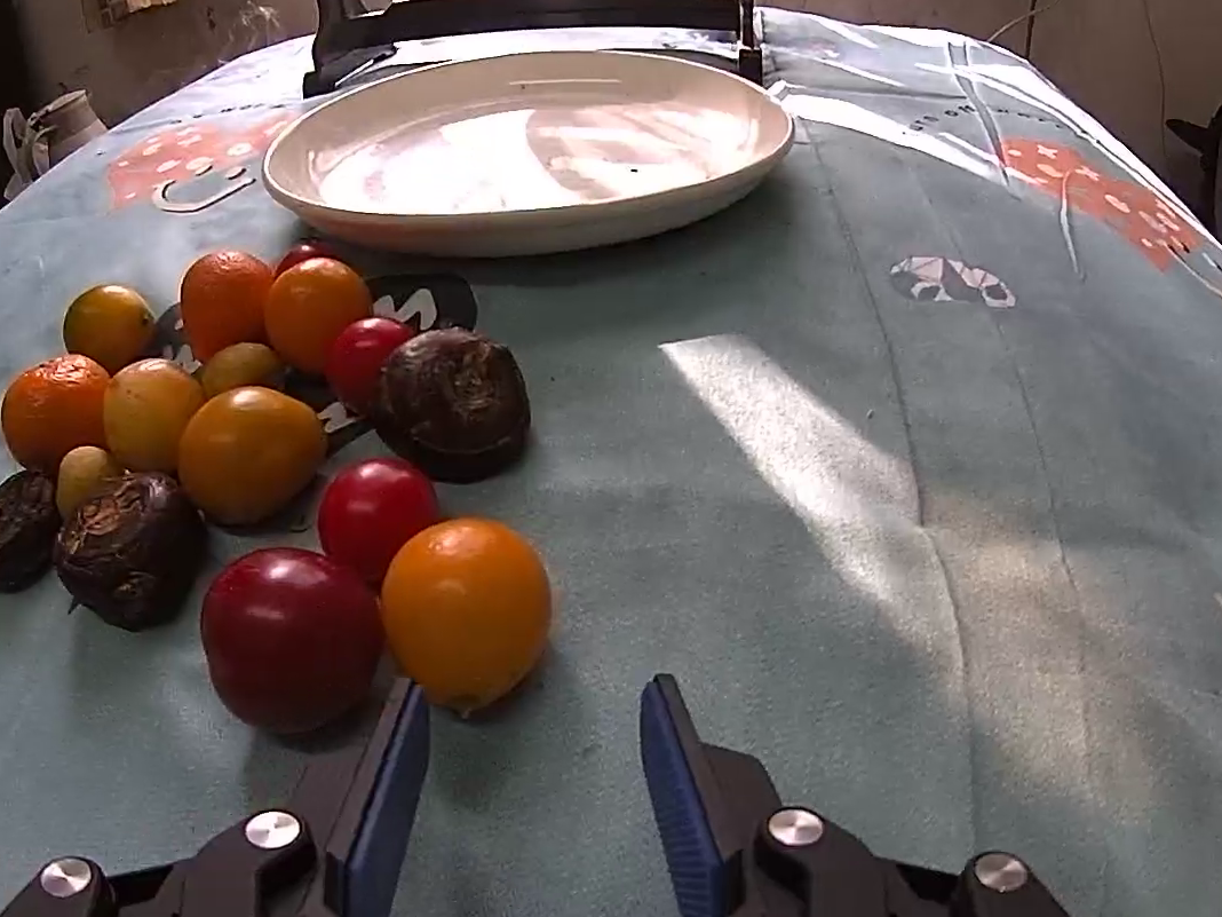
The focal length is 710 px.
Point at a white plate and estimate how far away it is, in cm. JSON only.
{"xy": [546, 150], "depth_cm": 32.4}
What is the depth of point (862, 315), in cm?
21.1
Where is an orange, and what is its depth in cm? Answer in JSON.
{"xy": [463, 594], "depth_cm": 13.4}
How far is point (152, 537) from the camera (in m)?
0.165
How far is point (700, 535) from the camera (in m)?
0.165
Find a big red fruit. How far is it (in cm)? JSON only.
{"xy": [292, 637], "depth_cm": 13.0}
